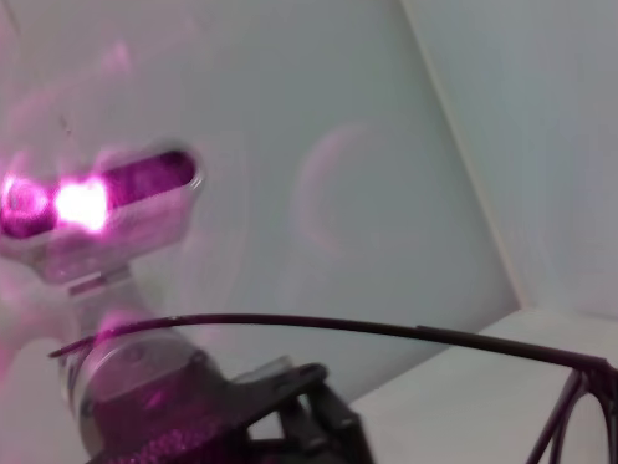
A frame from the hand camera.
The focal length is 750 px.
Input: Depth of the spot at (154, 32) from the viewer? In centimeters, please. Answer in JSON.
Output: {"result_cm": 68.7}
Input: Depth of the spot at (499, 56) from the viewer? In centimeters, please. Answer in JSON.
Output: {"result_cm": 64.6}
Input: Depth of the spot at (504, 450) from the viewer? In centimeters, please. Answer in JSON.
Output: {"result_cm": 53.6}
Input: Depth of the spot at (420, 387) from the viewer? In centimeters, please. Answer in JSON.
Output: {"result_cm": 70.1}
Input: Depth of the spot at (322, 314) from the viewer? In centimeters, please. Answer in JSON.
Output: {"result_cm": 74.7}
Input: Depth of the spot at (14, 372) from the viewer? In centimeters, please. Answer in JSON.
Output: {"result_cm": 68.5}
